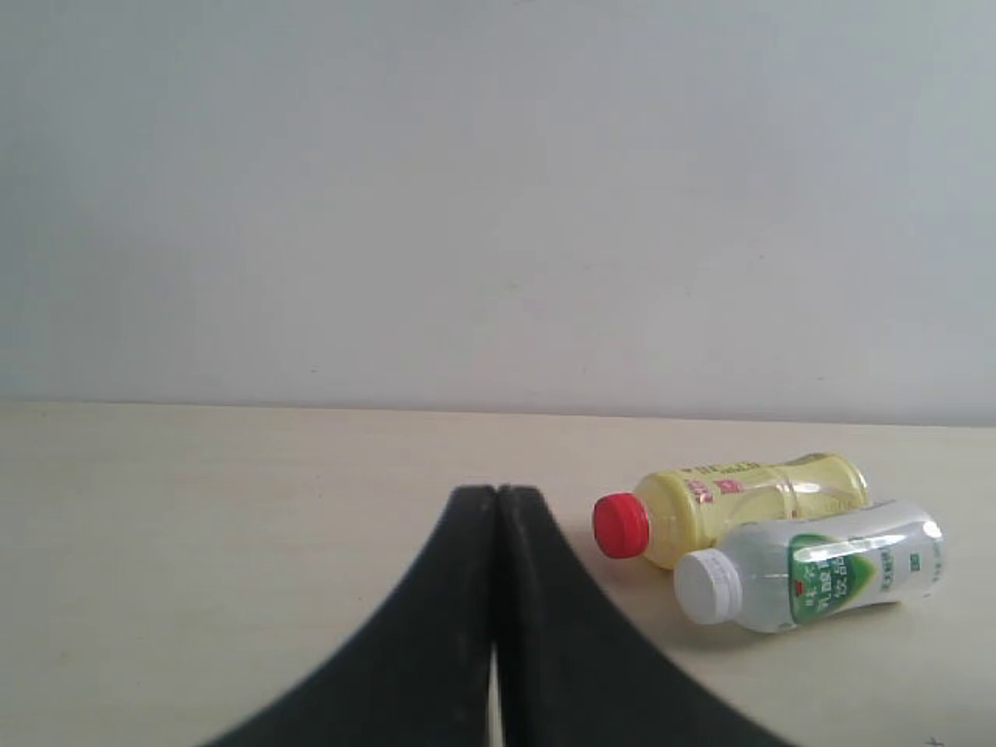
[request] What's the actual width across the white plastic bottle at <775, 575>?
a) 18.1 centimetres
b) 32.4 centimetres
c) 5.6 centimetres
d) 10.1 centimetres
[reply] c
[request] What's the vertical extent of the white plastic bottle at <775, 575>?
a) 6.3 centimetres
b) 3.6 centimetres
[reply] a
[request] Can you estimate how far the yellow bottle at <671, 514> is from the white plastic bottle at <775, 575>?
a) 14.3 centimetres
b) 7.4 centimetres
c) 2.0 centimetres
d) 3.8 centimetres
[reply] b
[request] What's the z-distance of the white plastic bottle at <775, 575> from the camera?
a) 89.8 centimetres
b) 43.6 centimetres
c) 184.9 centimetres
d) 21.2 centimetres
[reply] b
